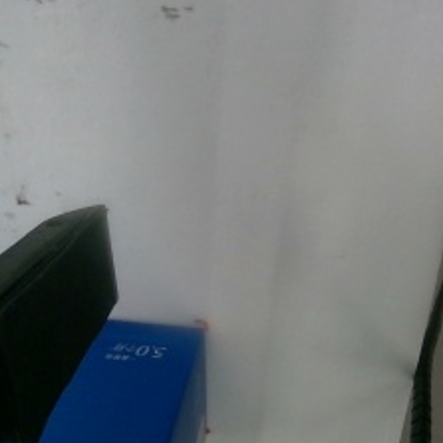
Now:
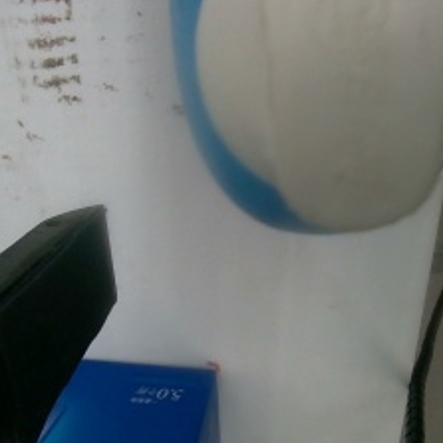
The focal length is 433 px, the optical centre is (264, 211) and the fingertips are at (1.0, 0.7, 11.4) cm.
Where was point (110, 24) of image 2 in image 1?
out of view
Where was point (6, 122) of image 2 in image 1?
out of view
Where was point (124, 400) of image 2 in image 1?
[98, 357]
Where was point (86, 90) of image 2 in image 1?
out of view
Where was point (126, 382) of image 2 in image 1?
[102, 339]
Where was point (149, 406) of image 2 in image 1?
[127, 364]
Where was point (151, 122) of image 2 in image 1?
[137, 27]
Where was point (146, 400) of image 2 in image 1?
[123, 356]
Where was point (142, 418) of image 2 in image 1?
[120, 379]
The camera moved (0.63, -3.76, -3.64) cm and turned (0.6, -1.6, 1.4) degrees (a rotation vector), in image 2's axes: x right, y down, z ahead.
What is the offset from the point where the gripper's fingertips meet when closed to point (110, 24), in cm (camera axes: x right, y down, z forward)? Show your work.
In image 1: out of view, so can't triangulate
Depth by eye ≈ 24.6 cm
Right of the camera ≈ -8.9 cm
Down from the camera ≈ -10.7 cm
From the fingertips = (right, down, depth) - fingertips = (-8.9, -10.7, 24.6) - (1.0, 0.7, 11.4) = (-9.9, -11.4, 13.2) cm
Would closing now pinch that exact spot? no
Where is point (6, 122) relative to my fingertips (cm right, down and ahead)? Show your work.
In image 1: out of view, so can't triangulate
Depth by eye ≈ 27.0 cm
Right of the camera = (x - centre x) × depth / focal length = (6 - 264) × 27.0 / 433 = -16.1 cm
Down from the camera = (y - centre y) × depth / focal length = (122 - 211) × 27.0 / 433 = -5.5 cm
From the fingertips = (right, down, depth) - fingertips = (-16.1, -5.5, 27.0) - (1.0, 0.7, 11.4) = (-17.1, -6.2, 15.6) cm
Would closing now pinch that exact spot? no
